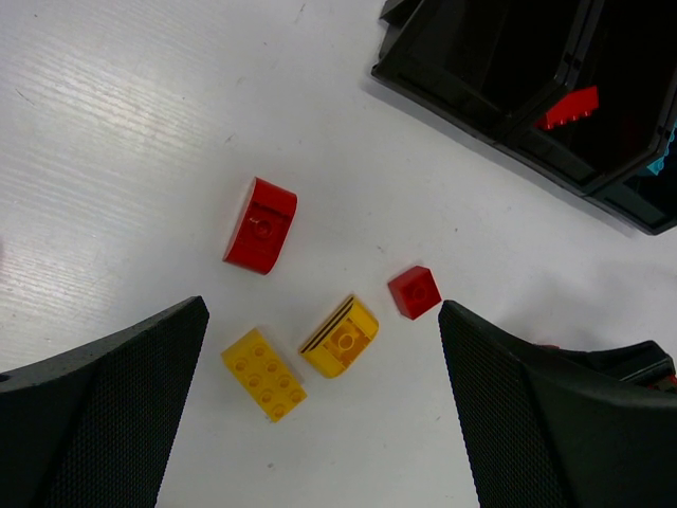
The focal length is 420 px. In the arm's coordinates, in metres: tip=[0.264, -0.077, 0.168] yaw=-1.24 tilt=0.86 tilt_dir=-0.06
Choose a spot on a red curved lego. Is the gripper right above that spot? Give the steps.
Red curved lego: at (267, 217)
Where the gripper would land: (245, 261)
Gap right in the image ≈ 0.015 m
Gap up in the image ≈ 0.030 m
Image right, in the arm's axes = (cos(yaw), sin(yaw)) = (cos(-1.24), sin(-1.24)) = (0.325, -0.946)
Image up, in the arm's axes = (-sin(yaw), cos(yaw)) = (0.946, 0.325)
Move = gap right × image right + gap up × image up = 0.015 × (0.325, -0.946) + 0.030 × (0.946, 0.325) = (0.033, -0.004) m
Goal = tip + move = (0.264, -0.077) + (0.033, -0.004) = (0.297, -0.081) m
Distance to move = √(0.033² + (-0.004)²) = 0.033 m
Lined up (within 0.02 m)? 0.033 ≥ 0.02, so no
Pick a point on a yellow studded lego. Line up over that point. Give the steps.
Yellow studded lego: at (250, 359)
Where the gripper would land: (245, 261)
Gap right in the image ≈ 0.003 m
Gap up in the image ≈ -0.070 m
Image right, in the arm's axes = (cos(yaw), sin(yaw)) = (cos(-1.24), sin(-1.24)) = (0.325, -0.946)
Image up, in the arm's axes = (-sin(yaw), cos(yaw)) = (0.946, 0.325)
Move = gap right × image right + gap up × image up = 0.003 × (0.325, -0.946) + (-0.070) × (0.946, 0.325) = (-0.065, -0.026) m
Goal = tip + move = (0.264, -0.077) + (-0.065, -0.026) = (0.199, -0.103) m
Distance to move = √((-0.065)² + (-0.026)²) = 0.070 m
Lined up before the move (within 0.02 m)? 0.070 ≥ 0.02, so no
